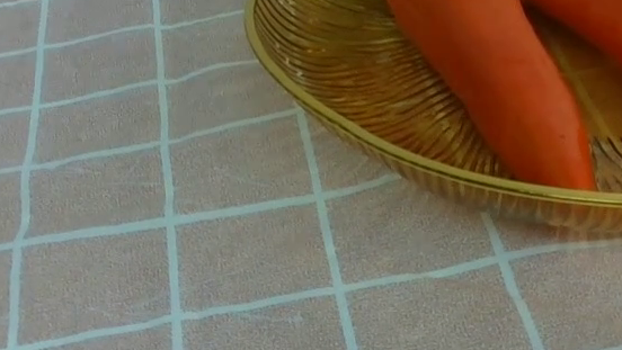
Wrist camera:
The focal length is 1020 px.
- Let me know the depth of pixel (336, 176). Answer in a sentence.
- Pixel (336, 176) is at a depth of 31.5 centimeters.
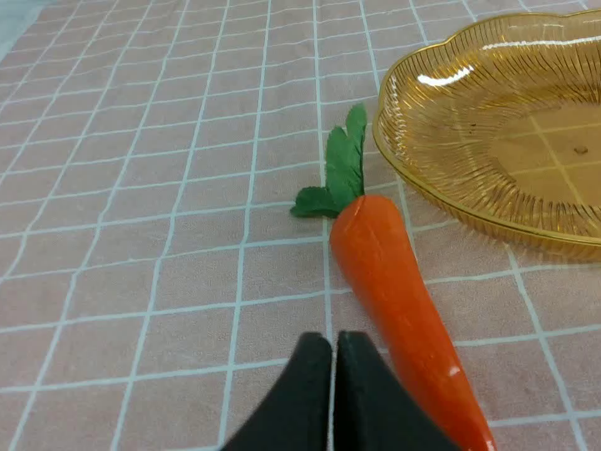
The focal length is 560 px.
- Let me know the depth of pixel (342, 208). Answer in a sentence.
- Pixel (342, 208) is at a depth of 31.6 centimeters.
